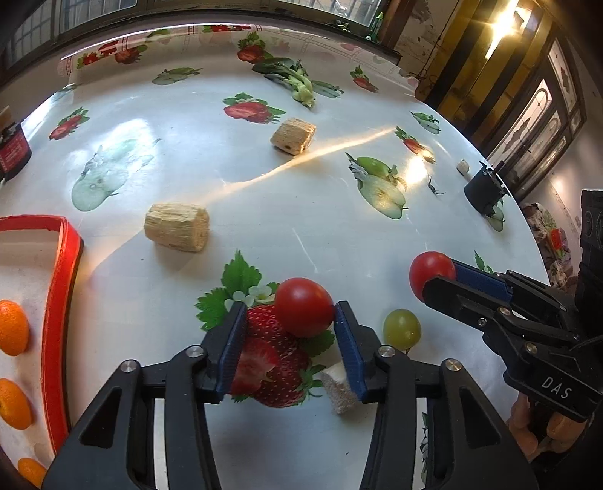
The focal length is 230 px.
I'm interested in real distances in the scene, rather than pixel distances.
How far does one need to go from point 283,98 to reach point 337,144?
0.120 metres

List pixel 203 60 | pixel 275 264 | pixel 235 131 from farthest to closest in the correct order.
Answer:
1. pixel 203 60
2. pixel 235 131
3. pixel 275 264

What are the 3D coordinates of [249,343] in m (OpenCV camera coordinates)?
(-0.022, 0.054, 0.120)

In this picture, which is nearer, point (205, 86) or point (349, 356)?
point (349, 356)

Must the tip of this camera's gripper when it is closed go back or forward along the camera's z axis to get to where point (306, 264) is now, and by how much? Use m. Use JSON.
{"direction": "forward", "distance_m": 0.024}

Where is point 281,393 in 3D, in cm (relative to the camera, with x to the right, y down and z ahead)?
(-0.4, 8.0, 10.9)

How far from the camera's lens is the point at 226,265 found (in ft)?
0.460

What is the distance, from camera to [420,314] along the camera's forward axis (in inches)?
6.16

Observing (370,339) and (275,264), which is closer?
(370,339)

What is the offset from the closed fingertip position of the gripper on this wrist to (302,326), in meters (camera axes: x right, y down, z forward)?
(0.007, 0.004, -0.020)

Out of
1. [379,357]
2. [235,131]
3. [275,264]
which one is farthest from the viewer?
[235,131]

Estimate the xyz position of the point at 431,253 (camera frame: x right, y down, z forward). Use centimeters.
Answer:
(8.3, 0.3, 11.9)

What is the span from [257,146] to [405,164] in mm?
195

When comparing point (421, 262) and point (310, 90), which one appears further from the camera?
point (310, 90)

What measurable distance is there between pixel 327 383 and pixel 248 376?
42 mm

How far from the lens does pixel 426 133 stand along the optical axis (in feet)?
1.252

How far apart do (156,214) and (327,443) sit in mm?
166

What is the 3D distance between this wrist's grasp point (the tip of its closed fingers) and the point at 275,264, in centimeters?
3.2

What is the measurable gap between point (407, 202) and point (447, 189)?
12.3 centimetres

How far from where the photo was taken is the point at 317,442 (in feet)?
0.315

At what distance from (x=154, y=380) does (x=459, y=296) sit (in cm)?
14.0

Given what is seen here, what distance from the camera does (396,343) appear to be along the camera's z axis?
0.125 m

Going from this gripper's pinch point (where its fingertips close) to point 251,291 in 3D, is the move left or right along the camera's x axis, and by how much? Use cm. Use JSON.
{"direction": "left", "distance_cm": 2.2}

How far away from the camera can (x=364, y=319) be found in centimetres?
14.4

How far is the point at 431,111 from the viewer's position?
0.448 meters

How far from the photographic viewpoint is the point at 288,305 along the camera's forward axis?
0.362 feet

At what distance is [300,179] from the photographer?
0.644 ft
